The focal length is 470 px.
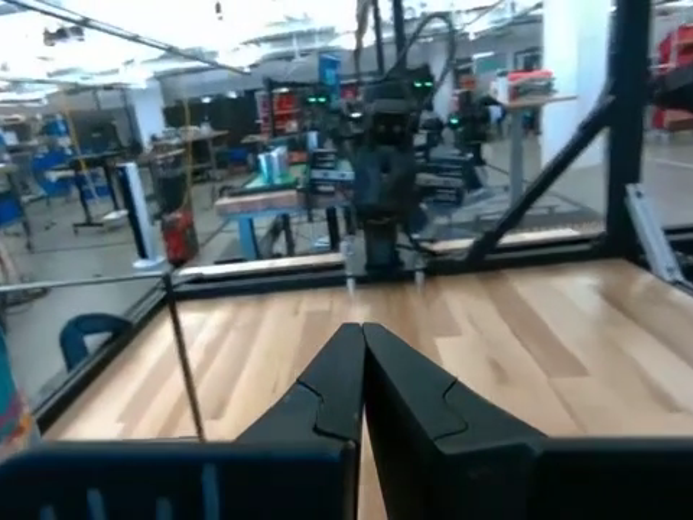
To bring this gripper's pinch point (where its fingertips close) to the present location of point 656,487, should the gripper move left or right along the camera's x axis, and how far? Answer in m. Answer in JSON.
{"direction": "right", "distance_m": 0.020}

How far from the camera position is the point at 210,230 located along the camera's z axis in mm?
4463

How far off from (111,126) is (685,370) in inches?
198.42

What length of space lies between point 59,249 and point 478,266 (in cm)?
514.8

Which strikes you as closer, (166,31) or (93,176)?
(166,31)

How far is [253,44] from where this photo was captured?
4373 millimetres

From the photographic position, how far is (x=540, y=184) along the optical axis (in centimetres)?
71.1

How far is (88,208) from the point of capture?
16.137 ft

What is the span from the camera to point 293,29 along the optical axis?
170.44 inches

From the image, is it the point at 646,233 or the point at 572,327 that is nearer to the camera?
the point at 572,327

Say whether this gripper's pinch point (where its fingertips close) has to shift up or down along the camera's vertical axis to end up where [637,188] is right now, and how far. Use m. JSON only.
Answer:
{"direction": "up", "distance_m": 0.123}

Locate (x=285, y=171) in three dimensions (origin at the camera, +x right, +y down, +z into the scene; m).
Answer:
(-0.282, -0.403, 2.121)

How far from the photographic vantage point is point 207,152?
4669 millimetres

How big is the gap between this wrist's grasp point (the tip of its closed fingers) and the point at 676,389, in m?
0.433

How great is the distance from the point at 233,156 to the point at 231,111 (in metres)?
0.434

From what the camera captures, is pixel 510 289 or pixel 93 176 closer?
pixel 510 289

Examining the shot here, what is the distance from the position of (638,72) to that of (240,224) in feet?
4.870

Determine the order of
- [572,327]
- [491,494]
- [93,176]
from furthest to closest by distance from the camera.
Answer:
1. [93,176]
2. [572,327]
3. [491,494]

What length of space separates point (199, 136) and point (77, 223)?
170.2 cm

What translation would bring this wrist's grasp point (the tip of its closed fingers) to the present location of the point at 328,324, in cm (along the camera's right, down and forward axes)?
(-2.9, 6.7, 52.2)

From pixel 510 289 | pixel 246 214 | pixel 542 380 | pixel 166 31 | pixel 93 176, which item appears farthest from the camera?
pixel 93 176

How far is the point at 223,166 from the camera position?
4710 millimetres

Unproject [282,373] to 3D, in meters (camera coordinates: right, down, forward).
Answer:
(-0.073, 0.128, 0.523)

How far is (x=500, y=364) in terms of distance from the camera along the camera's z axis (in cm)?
48.9

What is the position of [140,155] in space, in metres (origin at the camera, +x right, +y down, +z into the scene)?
(-2.070, -1.052, 4.587)

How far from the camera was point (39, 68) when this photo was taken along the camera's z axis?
14.095ft

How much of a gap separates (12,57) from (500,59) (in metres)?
4.575
